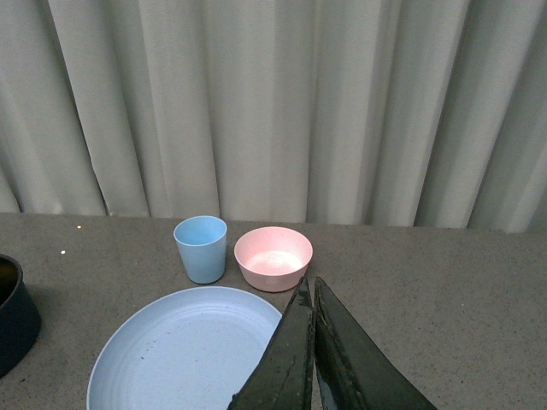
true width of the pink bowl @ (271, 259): 11.4 cm
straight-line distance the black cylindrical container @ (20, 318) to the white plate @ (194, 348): 20.7 cm
